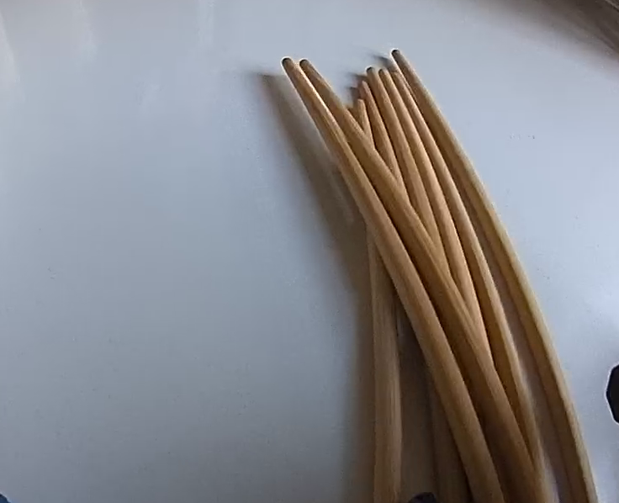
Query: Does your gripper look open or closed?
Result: It looks open
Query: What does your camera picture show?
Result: A bunch of light brown wooden sticks, which look like chopsticks, lies on a smooth white surface.
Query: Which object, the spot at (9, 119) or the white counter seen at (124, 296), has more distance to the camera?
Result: the spot at (9, 119)
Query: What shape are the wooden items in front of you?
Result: Long, thin and tapered
